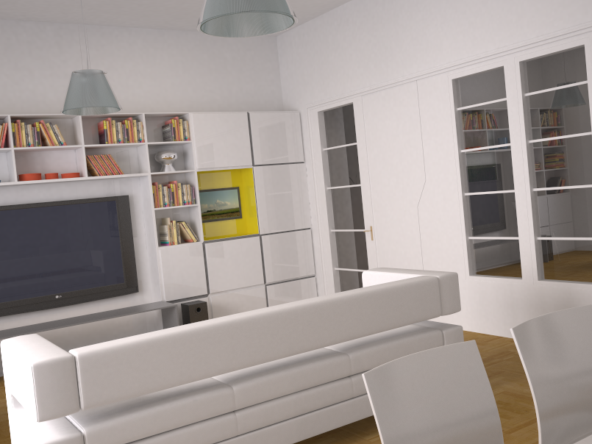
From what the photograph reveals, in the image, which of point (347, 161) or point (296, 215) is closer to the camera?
point (296, 215)

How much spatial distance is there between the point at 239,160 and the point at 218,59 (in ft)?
4.36

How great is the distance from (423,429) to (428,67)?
4.85m

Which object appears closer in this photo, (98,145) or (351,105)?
(98,145)

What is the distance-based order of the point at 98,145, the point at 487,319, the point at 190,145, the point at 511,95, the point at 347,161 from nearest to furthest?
the point at 511,95 → the point at 487,319 → the point at 98,145 → the point at 190,145 → the point at 347,161

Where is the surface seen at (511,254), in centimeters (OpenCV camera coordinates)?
(190, 29, 569)

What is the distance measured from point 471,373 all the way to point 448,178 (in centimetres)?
425

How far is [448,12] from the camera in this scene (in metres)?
5.93

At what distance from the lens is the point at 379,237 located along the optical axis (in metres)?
7.12

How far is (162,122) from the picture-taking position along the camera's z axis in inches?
294

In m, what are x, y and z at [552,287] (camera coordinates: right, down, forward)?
(2.11, 0.54, 5.32)

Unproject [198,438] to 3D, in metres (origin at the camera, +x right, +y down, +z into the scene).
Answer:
(-0.47, 1.06, 3.23)

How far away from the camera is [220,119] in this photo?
7534 millimetres

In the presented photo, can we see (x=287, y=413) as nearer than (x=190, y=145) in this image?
Yes

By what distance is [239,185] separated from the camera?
7997mm

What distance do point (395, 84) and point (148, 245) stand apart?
3196mm

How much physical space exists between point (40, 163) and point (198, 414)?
174 inches

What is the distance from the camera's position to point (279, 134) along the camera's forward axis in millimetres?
7964

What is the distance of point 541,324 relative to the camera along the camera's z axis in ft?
7.79

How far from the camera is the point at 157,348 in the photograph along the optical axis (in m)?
3.11

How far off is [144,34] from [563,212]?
4.95 meters

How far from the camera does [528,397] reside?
4209mm

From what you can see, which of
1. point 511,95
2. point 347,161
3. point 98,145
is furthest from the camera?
point 347,161
